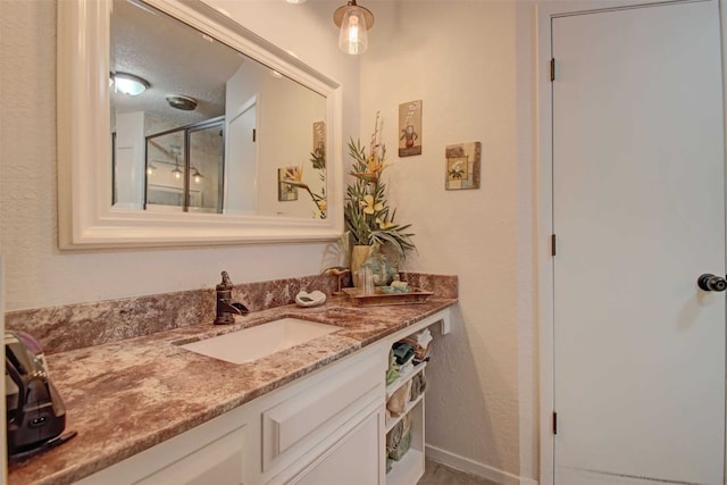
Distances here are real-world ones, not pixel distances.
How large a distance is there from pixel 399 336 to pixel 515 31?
1529 mm

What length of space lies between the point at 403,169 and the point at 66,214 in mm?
1475

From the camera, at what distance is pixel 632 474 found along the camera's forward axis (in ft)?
4.83

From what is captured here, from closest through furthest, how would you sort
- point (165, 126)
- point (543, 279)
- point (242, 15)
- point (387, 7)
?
1. point (165, 126)
2. point (242, 15)
3. point (543, 279)
4. point (387, 7)

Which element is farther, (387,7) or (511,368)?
(387,7)

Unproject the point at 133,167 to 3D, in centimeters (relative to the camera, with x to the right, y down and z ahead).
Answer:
(-70, -23, 101)

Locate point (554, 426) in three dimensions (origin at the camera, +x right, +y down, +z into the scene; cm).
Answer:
(89, 85, 155)

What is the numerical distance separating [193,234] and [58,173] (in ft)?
1.25

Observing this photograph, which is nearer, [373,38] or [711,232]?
[711,232]

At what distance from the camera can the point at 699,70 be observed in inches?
55.3

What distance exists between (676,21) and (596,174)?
708mm

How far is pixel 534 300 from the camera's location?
1.58 m

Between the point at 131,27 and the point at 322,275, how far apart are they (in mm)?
1181

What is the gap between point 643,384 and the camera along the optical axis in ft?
4.76

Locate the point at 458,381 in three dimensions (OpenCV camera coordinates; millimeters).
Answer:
(494, 722, 1737)

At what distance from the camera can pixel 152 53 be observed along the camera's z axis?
1.06 m

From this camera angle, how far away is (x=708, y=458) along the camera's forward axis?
1391 mm

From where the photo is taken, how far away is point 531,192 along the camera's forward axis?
1586mm

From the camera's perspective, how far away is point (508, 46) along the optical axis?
1.61 metres

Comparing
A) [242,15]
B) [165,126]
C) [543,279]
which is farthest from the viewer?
[543,279]

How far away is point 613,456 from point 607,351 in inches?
18.4

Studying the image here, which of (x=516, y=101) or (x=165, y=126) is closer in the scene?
(x=165, y=126)

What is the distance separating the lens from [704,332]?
4.56ft
